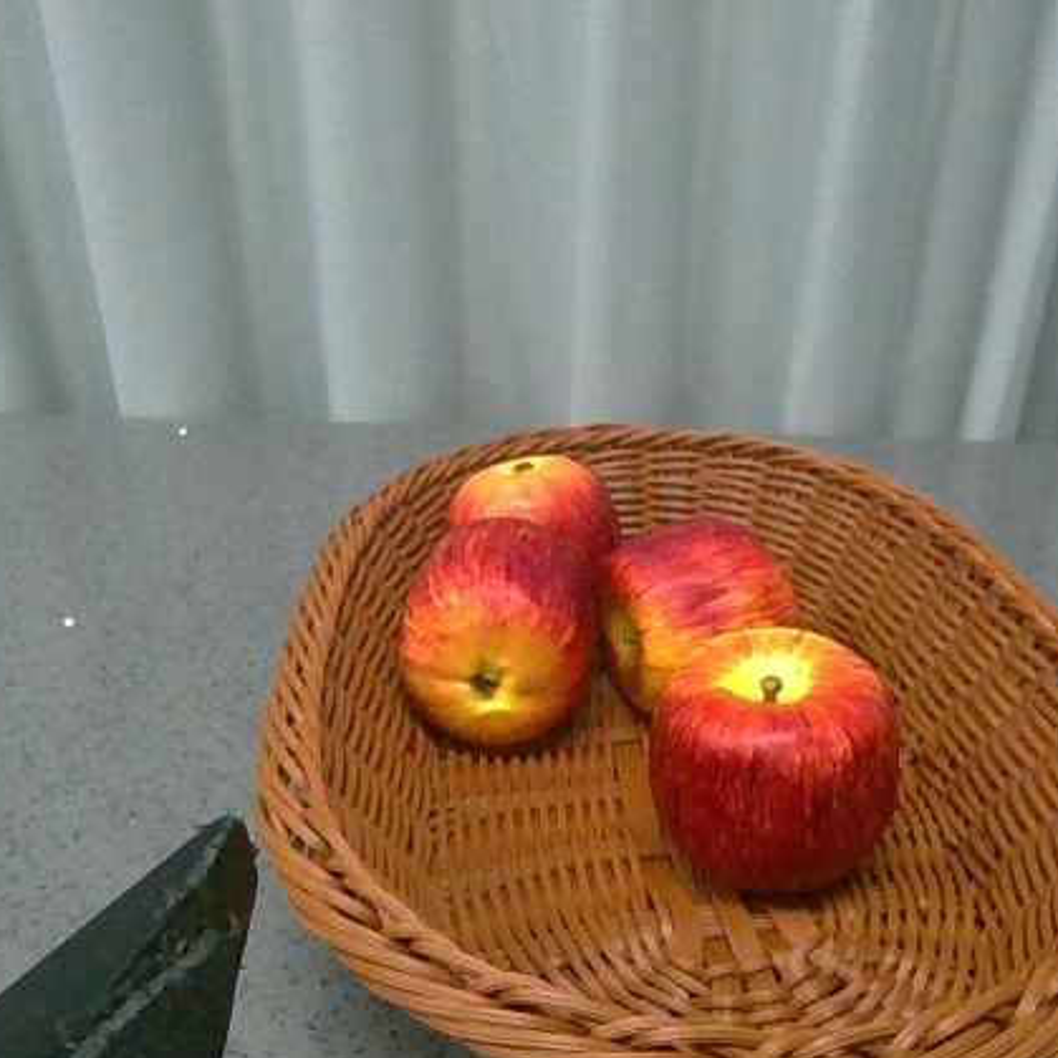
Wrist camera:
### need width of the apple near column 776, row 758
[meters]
Just about 0.063 meters.

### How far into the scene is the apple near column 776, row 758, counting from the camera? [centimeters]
24.4 centimeters, roughly.

